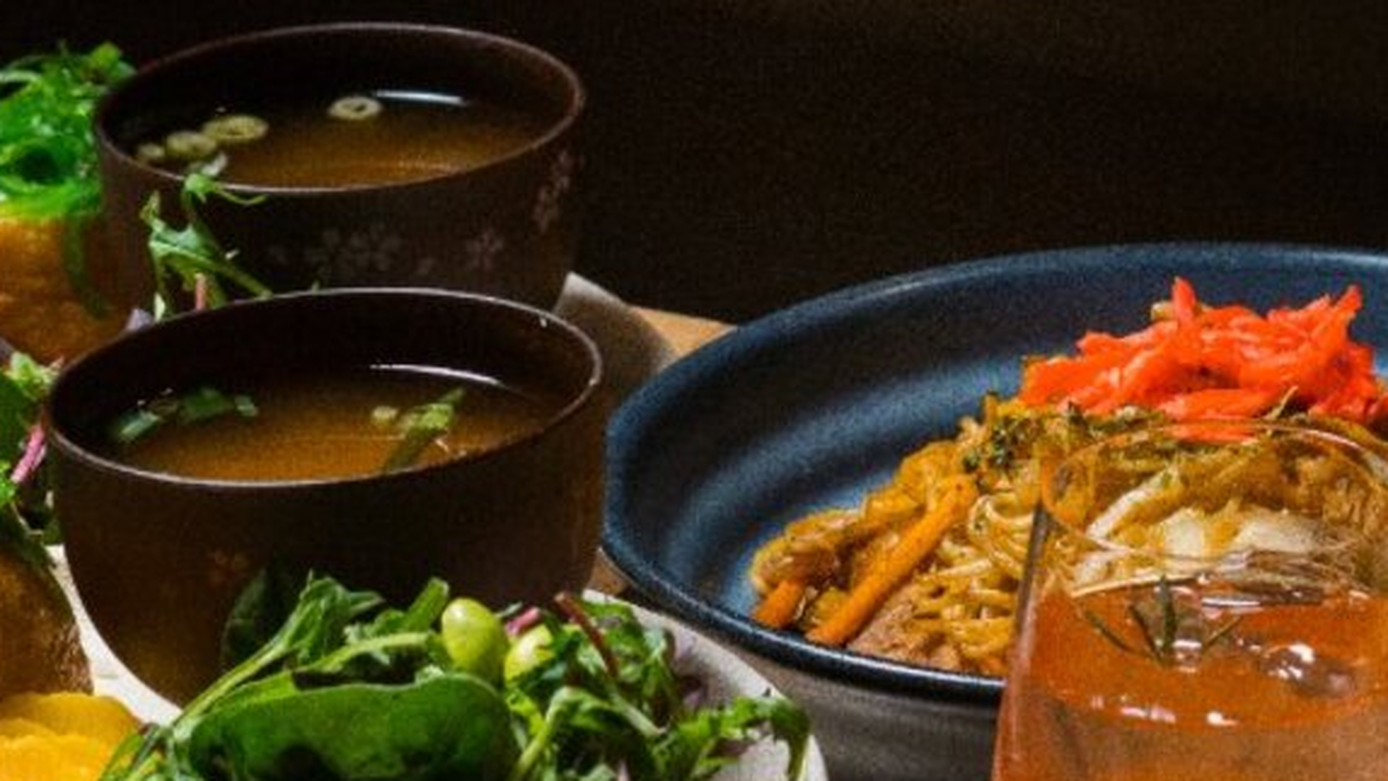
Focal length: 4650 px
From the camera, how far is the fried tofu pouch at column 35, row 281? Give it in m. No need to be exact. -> 1.09 m.
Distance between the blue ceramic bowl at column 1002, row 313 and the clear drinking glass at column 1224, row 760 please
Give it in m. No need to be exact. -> 0.30 m.
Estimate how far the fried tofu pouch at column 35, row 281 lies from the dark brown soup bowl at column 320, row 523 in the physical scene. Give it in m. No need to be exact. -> 0.29 m.
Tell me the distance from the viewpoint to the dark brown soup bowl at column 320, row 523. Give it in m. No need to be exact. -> 0.83 m.
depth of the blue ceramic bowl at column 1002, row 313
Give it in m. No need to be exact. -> 1.05 m.
